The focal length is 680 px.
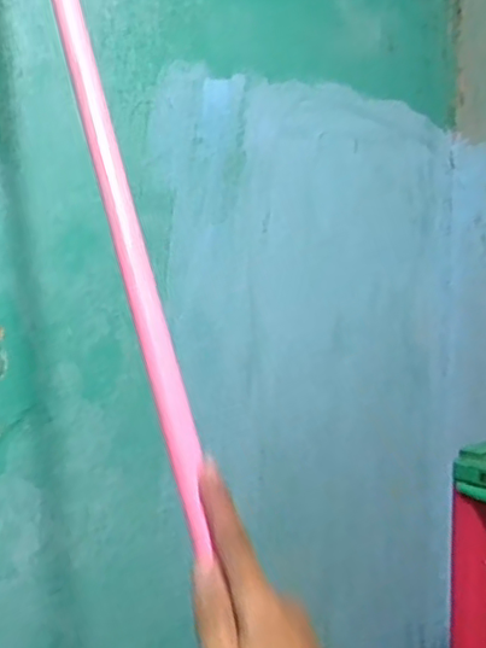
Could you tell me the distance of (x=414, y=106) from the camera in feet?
4.502

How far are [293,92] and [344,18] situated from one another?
0.210 m

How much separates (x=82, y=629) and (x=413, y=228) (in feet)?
3.054

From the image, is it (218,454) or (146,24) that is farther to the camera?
(218,454)

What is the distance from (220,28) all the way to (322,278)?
0.458 meters

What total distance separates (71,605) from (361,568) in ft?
2.156

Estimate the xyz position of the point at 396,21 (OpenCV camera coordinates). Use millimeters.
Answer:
(303, -604, 1329)

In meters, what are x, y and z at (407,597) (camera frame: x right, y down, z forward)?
(0.340, 0.568, 1.464)

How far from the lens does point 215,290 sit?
1.044 meters

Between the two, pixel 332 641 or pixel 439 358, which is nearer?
pixel 332 641

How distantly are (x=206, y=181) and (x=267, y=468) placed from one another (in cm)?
49.3

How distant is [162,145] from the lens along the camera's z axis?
95.9 cm

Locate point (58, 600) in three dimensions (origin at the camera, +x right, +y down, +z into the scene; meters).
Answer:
(-0.241, 0.357, 0.896)

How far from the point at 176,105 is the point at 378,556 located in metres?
0.967

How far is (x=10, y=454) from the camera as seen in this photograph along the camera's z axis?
0.835m

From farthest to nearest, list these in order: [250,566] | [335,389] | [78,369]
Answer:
[335,389] > [78,369] > [250,566]

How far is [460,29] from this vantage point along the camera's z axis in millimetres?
1433

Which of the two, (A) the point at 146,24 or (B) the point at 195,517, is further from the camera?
(A) the point at 146,24

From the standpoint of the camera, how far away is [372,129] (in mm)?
1274

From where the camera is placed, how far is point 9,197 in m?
0.801

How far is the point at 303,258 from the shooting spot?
1.167 metres

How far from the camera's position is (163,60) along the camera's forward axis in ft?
3.103

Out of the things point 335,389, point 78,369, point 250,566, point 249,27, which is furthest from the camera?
point 335,389
